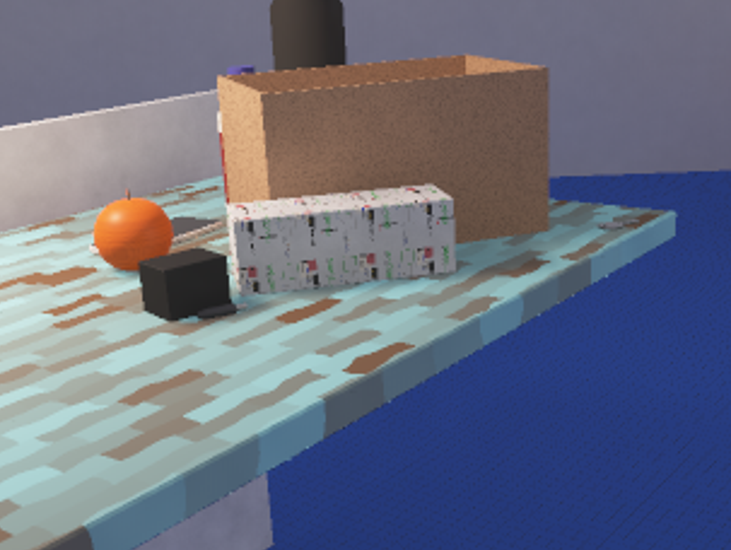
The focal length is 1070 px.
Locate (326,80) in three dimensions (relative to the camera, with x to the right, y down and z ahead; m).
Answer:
(-0.044, -0.219, 1.222)

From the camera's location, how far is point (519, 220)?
3.693 ft

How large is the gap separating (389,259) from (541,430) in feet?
4.127

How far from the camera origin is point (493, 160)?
1098 millimetres

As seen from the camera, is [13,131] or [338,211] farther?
[13,131]

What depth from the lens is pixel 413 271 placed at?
1.002 meters

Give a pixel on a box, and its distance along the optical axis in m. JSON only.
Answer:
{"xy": [184, 283], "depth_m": 0.914}

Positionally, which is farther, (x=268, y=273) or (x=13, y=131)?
(x=13, y=131)

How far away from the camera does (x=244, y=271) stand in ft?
3.174

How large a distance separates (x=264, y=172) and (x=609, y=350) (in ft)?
5.581

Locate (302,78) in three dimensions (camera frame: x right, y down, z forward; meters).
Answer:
(-0.070, -0.220, 1.212)

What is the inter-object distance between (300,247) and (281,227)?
25mm

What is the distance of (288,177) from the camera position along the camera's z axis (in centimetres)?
103.1

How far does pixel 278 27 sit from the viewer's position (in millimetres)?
1274

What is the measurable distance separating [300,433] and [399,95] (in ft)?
1.443

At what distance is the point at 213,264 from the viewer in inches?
36.58

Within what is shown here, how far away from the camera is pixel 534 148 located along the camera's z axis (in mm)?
1110
